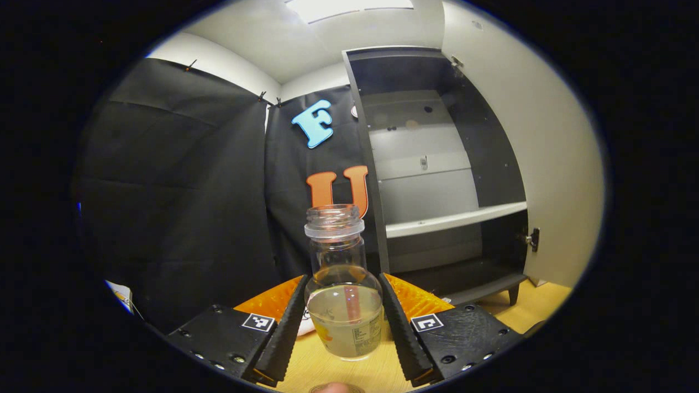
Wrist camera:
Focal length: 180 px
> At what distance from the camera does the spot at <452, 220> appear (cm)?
25.9
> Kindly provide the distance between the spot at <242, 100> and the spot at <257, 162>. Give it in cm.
47.5
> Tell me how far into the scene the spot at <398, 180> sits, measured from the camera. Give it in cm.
55.7
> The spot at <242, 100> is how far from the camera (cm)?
73.9
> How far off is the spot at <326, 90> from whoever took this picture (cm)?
94.6
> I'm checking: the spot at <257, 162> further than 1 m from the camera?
no
